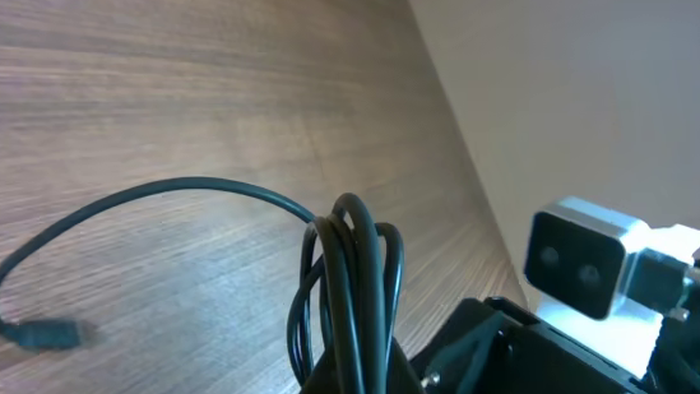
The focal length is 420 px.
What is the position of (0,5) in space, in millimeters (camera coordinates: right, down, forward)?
(-203, -111, 251)

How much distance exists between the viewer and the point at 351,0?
625 mm

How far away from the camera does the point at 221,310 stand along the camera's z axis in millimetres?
295

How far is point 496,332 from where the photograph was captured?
192mm

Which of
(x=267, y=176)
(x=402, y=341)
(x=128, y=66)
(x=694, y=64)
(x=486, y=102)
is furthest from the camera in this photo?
(x=486, y=102)

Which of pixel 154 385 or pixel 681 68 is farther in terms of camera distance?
pixel 681 68

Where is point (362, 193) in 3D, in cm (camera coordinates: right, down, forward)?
(1.5, -0.4, 48.2)

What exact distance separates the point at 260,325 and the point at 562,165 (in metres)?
0.64

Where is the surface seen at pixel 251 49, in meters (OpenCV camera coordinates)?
(-0.095, -0.144, 0.412)

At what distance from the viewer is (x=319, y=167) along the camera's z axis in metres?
0.43

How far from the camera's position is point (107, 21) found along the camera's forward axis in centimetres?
30.1

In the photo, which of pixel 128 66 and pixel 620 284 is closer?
pixel 620 284

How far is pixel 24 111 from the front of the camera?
0.24m

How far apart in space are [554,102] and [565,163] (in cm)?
11.2

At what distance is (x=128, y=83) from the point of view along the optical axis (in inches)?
11.71

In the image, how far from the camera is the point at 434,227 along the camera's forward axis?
1.960 ft

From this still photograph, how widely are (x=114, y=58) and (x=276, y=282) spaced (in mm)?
202

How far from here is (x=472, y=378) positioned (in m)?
0.19

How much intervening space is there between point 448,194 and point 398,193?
158 millimetres

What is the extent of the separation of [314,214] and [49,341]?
22.9 cm

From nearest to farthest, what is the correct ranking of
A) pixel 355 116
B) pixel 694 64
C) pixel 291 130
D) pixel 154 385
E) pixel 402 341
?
pixel 154 385 < pixel 291 130 < pixel 402 341 < pixel 355 116 < pixel 694 64

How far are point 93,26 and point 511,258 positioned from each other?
762 millimetres

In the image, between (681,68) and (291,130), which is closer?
(291,130)
